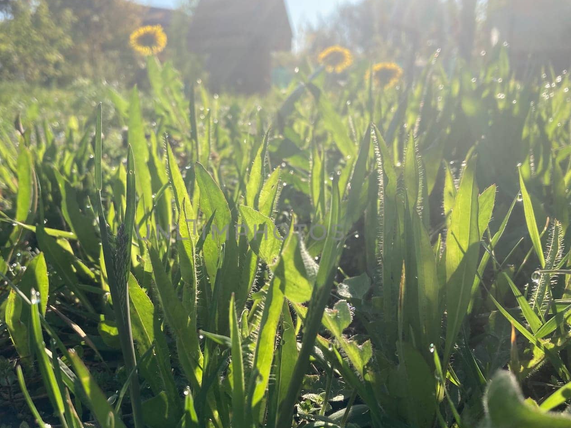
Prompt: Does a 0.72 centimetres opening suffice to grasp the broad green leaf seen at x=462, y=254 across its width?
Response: No

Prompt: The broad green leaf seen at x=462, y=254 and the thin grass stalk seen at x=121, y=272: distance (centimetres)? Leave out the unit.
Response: 19

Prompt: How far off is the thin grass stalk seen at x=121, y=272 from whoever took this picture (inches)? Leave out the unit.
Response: 13

